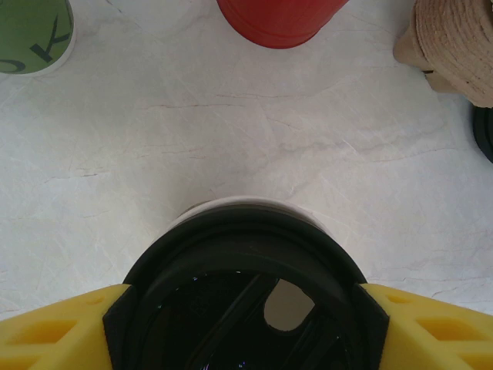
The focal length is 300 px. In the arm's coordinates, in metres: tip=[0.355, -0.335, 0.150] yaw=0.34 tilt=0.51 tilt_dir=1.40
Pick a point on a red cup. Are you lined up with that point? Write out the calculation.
Red cup: at (273, 23)
Going straight down, the gripper lands at: (244, 300)
Gap right in the picture ≈ 0.045 m
Gap up in the picture ≈ 0.137 m
Picture right, in the arm's axes = (cos(yaw), sin(yaw)) = (cos(0.34), sin(0.34)) = (0.943, 0.333)
Picture up, in the arm's axes = (-sin(yaw), cos(yaw)) = (-0.333, 0.943)
Move = gap right × picture right + gap up × picture up = 0.045 × (0.943, 0.333) + 0.137 × (-0.333, 0.943) = (-0.003, 0.144) m
Goal = tip + move = (0.355, -0.335) + (-0.003, 0.144) = (0.352, -0.191) m
Length of the move = √((-0.003)² + 0.144²) = 0.144 m
Lined up (within 0.02 m)? 0.144 ≥ 0.02, so no
